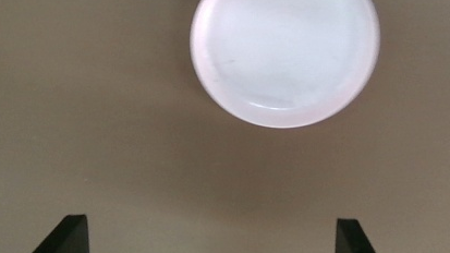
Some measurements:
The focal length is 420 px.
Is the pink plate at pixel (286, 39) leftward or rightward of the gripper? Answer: right
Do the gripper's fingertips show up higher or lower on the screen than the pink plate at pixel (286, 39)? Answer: lower
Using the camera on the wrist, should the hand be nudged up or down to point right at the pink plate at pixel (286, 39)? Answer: up
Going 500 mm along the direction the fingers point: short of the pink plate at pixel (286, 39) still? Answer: no
